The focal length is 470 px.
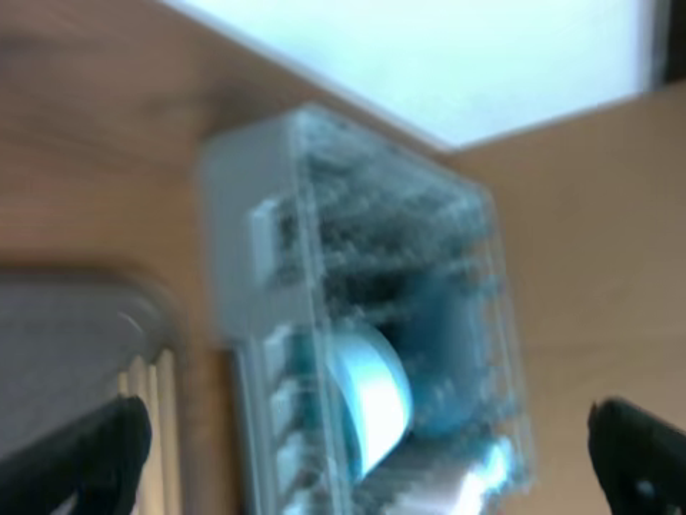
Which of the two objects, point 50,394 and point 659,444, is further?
point 50,394

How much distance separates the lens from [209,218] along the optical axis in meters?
0.389

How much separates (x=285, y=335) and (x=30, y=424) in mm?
157

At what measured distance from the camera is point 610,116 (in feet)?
2.572

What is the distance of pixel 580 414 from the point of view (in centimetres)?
81.1

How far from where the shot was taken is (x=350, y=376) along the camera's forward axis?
323mm

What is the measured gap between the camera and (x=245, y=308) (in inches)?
14.26

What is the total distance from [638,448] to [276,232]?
302 mm

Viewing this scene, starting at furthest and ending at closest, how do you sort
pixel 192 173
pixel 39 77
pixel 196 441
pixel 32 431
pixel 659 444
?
pixel 192 173
pixel 196 441
pixel 39 77
pixel 32 431
pixel 659 444

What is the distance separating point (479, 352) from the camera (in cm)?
60.0

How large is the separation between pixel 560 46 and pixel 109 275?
1.922 feet

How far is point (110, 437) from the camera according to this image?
8.3 centimetres

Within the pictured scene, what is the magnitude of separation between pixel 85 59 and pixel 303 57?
0.819ft

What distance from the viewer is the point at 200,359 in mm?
364

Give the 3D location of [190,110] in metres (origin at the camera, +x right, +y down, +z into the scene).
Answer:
(-0.128, -0.124, 0.401)

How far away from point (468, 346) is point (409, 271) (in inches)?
4.97

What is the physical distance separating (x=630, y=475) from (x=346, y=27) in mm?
483

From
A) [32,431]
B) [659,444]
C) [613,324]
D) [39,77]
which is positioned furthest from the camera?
[613,324]

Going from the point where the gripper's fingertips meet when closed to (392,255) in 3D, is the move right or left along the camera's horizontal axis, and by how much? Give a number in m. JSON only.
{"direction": "right", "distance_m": 0.048}

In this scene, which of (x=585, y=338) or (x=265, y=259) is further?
(x=585, y=338)

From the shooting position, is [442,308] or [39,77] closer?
[39,77]

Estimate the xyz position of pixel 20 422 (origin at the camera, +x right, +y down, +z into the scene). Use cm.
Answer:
(-17.3, 8.9, 26.0)

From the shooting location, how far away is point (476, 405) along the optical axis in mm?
563

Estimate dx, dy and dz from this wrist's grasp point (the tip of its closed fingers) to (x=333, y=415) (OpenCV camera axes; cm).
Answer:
(-1.1, 7.5, 22.6)

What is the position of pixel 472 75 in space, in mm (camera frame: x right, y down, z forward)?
(178, -250, 626)

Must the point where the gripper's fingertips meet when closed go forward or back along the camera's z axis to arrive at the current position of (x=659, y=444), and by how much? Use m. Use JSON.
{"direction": "back", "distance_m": 0.024}

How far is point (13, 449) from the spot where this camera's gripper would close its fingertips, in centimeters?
24.9
